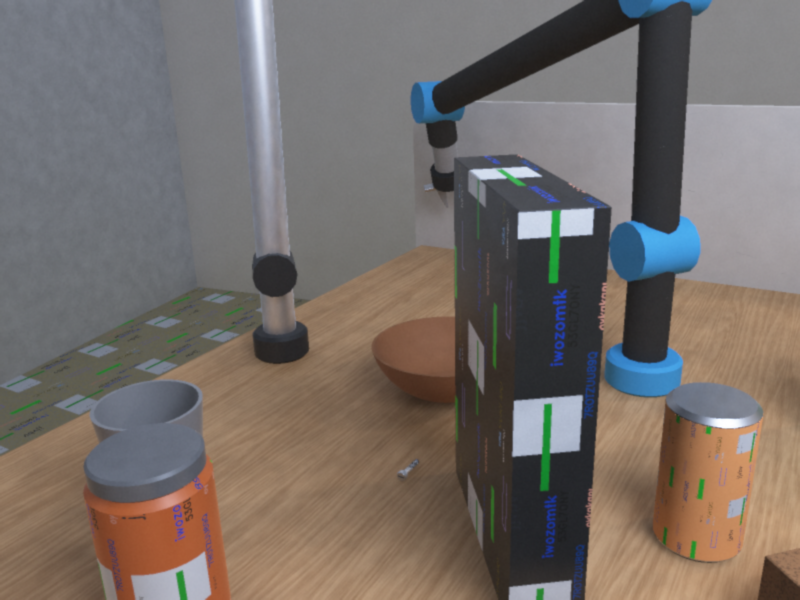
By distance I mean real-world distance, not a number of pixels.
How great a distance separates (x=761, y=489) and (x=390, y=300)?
1.989 ft

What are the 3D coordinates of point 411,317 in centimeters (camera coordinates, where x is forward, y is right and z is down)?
(104.2, 1.7, 2.5)

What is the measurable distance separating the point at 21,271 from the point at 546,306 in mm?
2952

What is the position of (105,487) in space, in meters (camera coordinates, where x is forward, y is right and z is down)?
(0.430, -0.175, 0.111)

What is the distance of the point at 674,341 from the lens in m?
0.932

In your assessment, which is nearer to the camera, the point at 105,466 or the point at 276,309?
the point at 105,466

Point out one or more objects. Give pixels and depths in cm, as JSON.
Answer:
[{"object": "box", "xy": [528, 368], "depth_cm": 42.4}]

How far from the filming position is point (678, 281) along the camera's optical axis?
1152 mm

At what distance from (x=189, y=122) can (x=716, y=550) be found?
349.6cm

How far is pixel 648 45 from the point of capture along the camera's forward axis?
702mm

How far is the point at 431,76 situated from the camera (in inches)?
120.70

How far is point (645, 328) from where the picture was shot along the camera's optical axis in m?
0.781

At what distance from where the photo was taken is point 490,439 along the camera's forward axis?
50.5 centimetres

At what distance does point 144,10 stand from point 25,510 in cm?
324.6

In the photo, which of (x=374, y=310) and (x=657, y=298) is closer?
(x=657, y=298)

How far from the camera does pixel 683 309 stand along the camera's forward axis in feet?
3.403

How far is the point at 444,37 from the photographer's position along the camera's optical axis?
299.1 cm

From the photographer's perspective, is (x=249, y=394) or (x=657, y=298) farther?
(x=249, y=394)
